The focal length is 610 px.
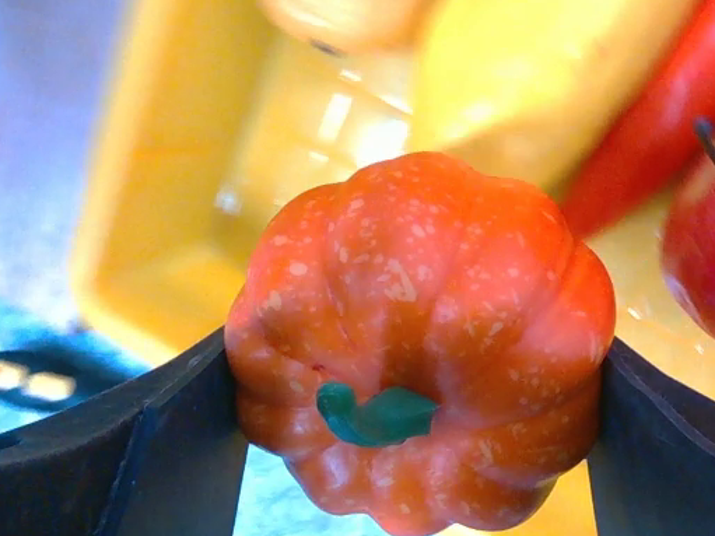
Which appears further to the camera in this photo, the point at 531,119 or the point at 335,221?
the point at 531,119

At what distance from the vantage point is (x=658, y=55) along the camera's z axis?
146mm

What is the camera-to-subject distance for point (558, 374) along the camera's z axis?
0.328ft

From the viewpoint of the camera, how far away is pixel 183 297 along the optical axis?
0.228 metres

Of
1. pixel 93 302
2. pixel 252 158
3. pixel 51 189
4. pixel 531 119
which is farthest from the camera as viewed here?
pixel 51 189

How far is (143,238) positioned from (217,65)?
65 millimetres

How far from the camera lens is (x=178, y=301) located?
226 millimetres

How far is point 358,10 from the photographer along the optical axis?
16.7cm

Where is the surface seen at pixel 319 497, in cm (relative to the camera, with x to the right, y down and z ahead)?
(-0.7, 4.5, 12.1)

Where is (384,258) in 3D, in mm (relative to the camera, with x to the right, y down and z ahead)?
(5, -2, 99)

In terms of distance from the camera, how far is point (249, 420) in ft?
0.400

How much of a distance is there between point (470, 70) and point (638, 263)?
97mm

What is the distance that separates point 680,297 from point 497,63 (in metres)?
0.077

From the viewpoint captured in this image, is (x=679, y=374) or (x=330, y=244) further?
(x=679, y=374)

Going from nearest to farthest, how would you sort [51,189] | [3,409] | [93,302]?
1. [93,302]
2. [51,189]
3. [3,409]

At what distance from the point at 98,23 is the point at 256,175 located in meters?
0.083

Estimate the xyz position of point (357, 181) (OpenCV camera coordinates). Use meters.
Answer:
(0.000, -0.016, 0.111)

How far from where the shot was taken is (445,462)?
11.0 cm

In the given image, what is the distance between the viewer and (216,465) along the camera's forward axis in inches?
4.42

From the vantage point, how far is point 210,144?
22.5cm

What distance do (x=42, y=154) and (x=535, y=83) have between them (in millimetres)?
215

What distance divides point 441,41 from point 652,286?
0.113 meters

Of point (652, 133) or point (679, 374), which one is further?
point (679, 374)
